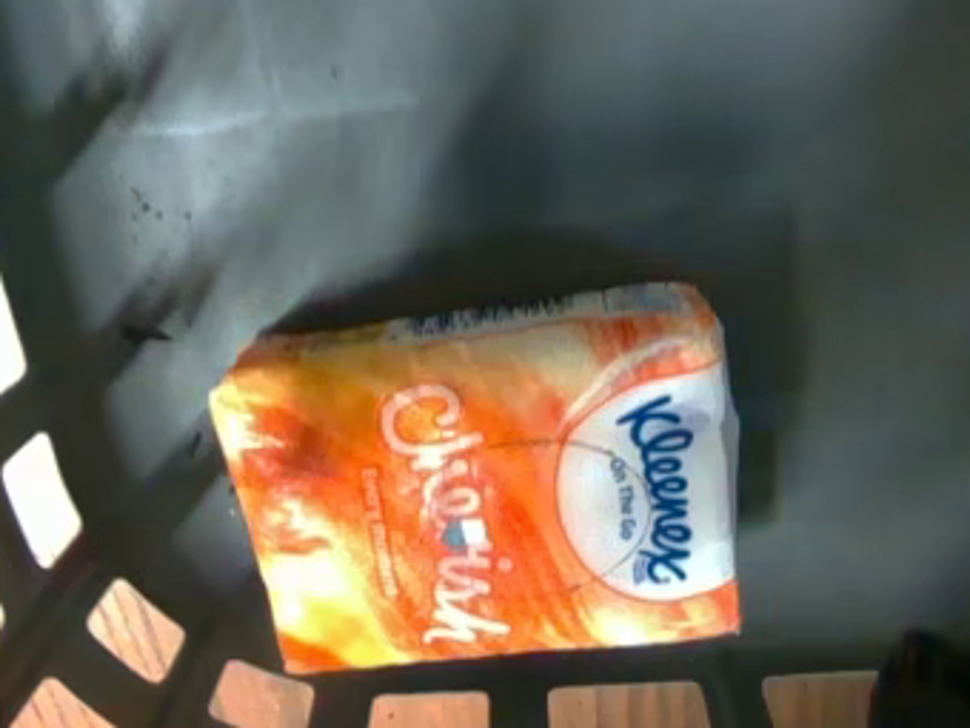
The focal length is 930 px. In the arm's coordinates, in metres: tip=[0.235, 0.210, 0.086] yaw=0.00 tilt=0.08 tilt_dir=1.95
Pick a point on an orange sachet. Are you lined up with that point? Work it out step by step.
Orange sachet: pixel (480, 452)
Spot straight below the gripper: (429, 476)
Offset right in the image ≈ 0.007 m
Offset up in the image ≈ 0.004 m
Image right, in the arm's axes = (cos(yaw), sin(yaw)) = (cos(0.00), sin(0.00)) = (1.000, 0.000)
Image up, in the arm's axes = (-sin(yaw), cos(yaw)) = (0.000, 1.000)
Move = offset right · image right + offset up · image up = 0.007 · (1.000, 0.000) + 0.004 · (0.000, 1.000) = (0.007, 0.004) m
Goal = tip + move = (0.235, 0.210) + (0.007, 0.004) = (0.242, 0.214) m
Distance to move = √(0.007² + 0.004²) = 0.008 m
Lined up (within 0.02 m)? 0.008 < 0.02, so yes
